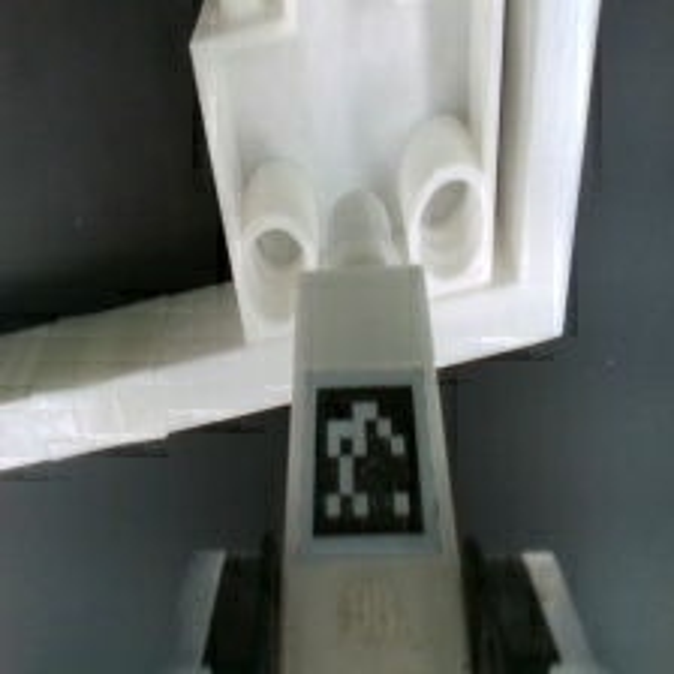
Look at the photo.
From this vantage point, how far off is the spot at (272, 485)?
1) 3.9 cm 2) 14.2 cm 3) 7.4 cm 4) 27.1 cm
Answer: 4
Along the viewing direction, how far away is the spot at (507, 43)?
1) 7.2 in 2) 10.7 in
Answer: 1
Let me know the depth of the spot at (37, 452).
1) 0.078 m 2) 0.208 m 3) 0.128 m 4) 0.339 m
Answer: 2
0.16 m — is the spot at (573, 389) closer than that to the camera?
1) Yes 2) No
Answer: 2
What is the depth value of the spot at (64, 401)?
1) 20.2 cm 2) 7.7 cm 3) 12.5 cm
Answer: 1
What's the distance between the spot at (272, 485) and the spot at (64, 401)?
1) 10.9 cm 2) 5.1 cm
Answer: 1
